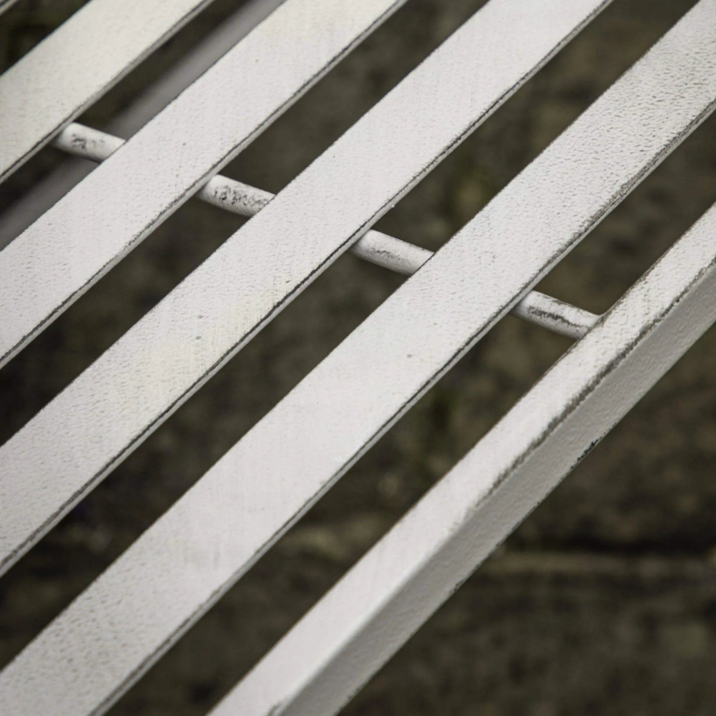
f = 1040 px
**Quick one: depth of the point at column 270, row 248? Report lengths in mm. Roughly is fine.**
349 millimeters

**Is the metal support rod at column 365, row 246 out past 860 millimeters from the camera? Answer yes or no.**
No

**What distance separates the point at column 631, row 169 from the camera? Report lengths in mm. Roughly is fine.**
343 millimeters

**please estimate depth for the point at column 145, row 209
Report lengths in mm. Roughly is fine.**
359 millimeters

